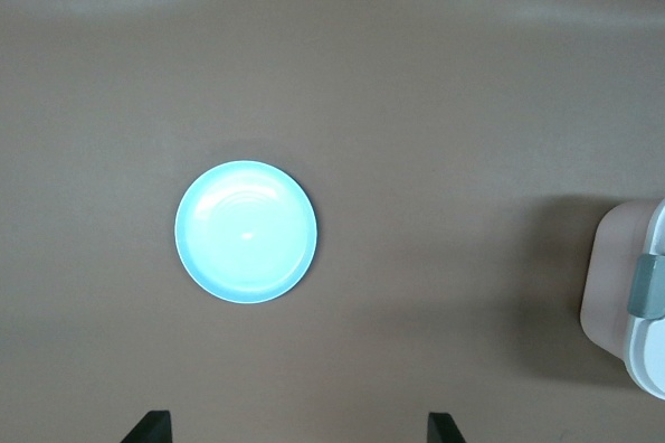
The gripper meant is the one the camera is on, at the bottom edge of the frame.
From the end effector fingertips to the blue plate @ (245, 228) it is 442 mm.
